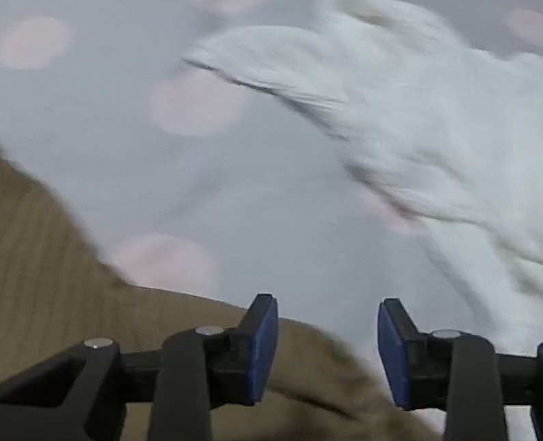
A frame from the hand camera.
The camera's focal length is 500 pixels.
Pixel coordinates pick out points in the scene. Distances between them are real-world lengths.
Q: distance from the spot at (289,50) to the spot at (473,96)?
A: approximately 13.8 cm
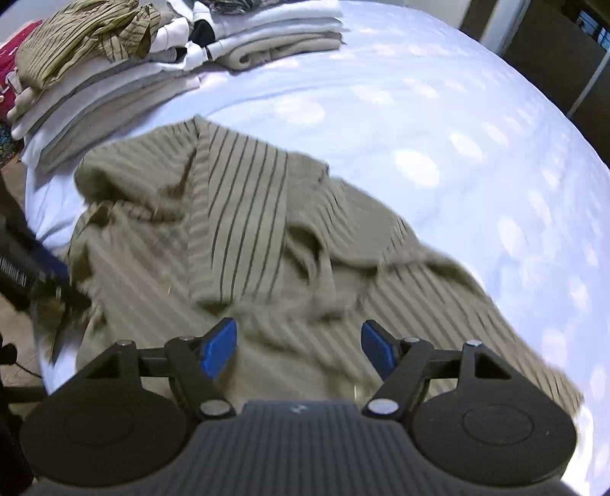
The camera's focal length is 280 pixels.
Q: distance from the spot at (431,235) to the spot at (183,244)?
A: approximately 26.1 cm
